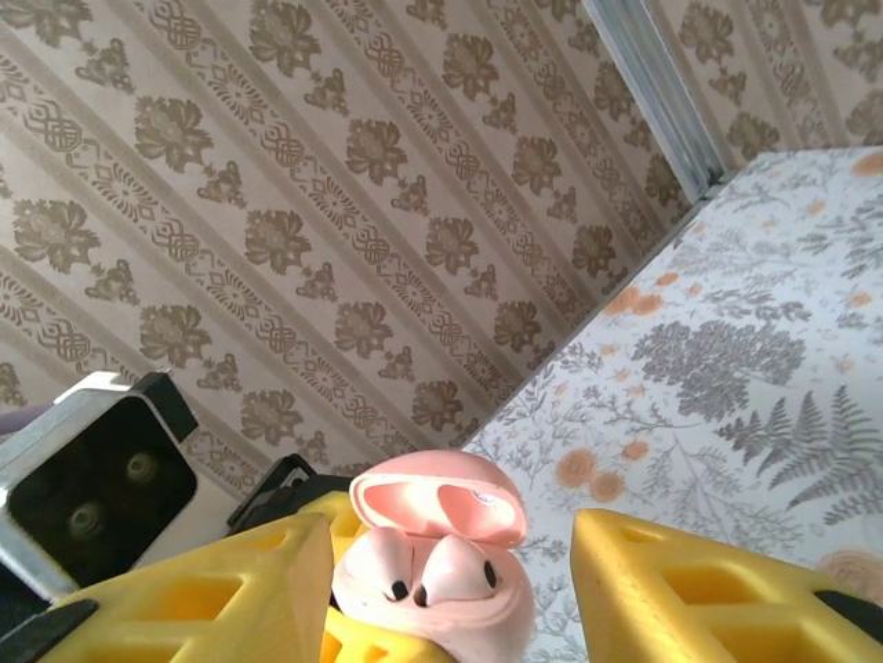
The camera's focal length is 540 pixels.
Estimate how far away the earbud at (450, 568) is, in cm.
11.7
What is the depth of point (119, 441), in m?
0.142
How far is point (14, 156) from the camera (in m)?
0.467
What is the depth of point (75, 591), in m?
0.134
